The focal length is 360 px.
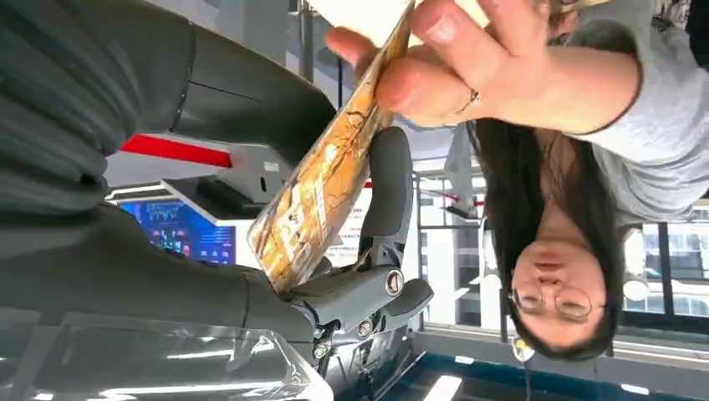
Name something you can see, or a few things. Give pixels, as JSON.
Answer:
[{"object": "card", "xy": [322, 185]}]

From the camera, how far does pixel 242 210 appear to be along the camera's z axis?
39.69 inches
